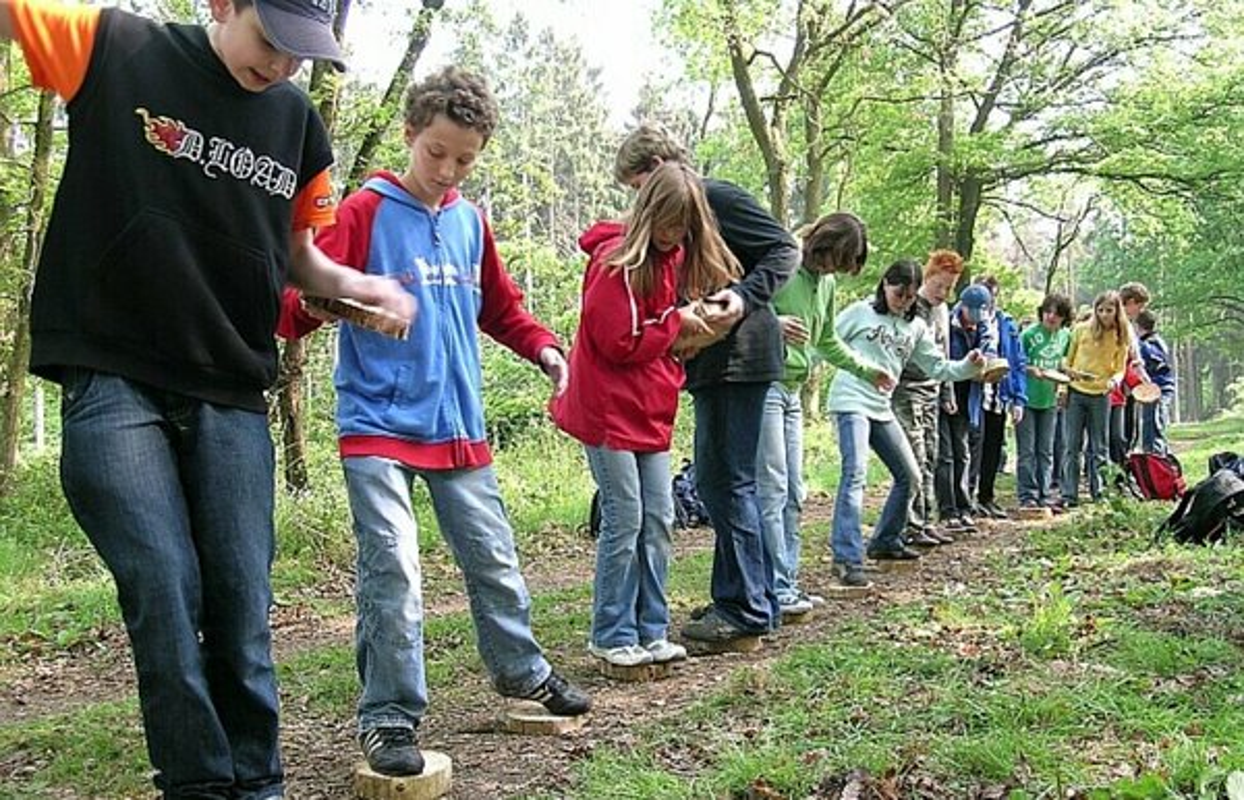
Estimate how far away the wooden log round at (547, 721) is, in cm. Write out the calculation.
Opposite edges: (503, 713), (584, 724)
True span ≈ 28.3 cm
Span in pixels = sqrt((584 - 503)^2 + (724 - 713)^2) = 82 px
Focal length ≈ 1190 px
Distance from the camera = focal length * true span / span in pixels = 1190 * 28.3 / 82 = 410.7 cm
